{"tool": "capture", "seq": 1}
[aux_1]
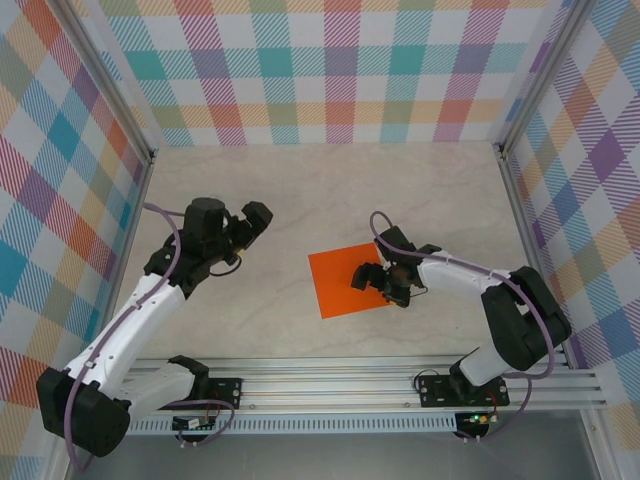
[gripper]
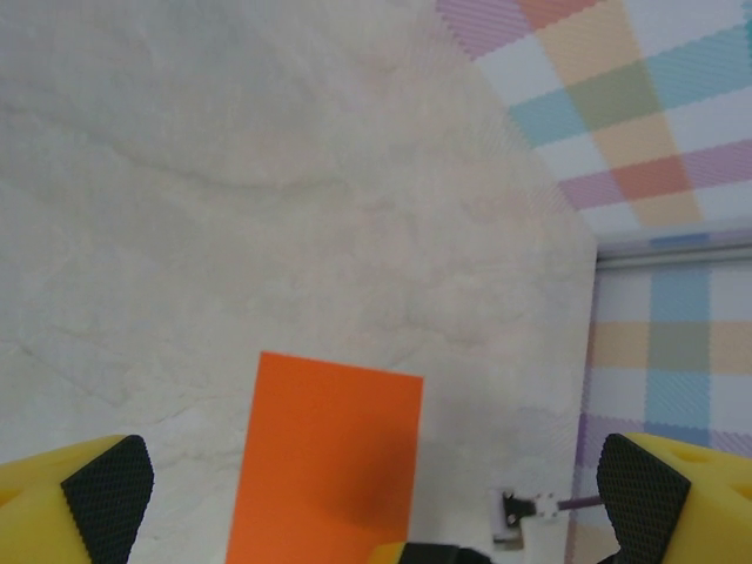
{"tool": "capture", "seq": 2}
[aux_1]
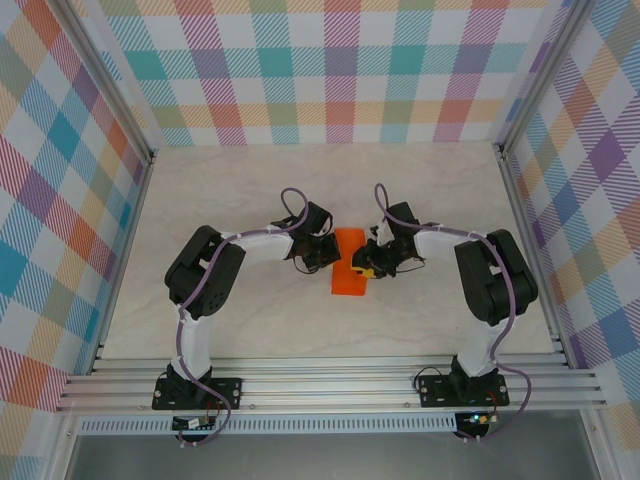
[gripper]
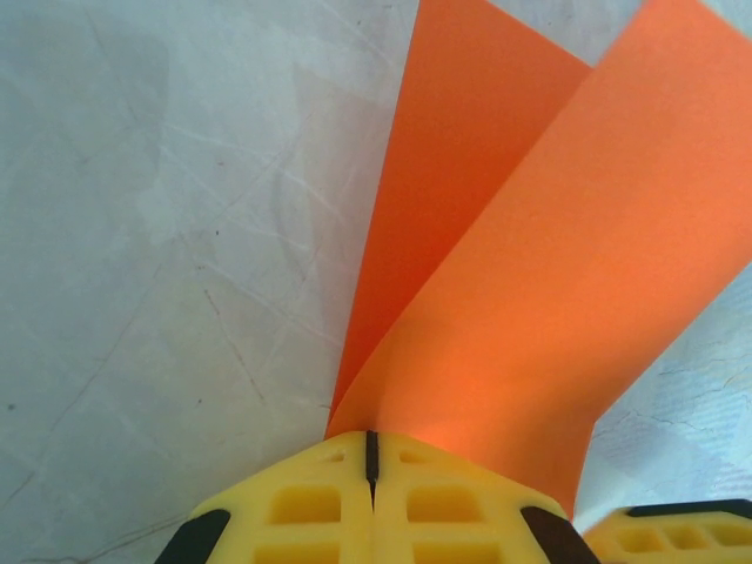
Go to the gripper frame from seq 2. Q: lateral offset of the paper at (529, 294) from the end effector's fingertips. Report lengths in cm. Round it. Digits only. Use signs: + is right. 4
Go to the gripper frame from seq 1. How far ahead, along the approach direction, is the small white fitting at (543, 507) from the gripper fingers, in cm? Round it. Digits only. 18
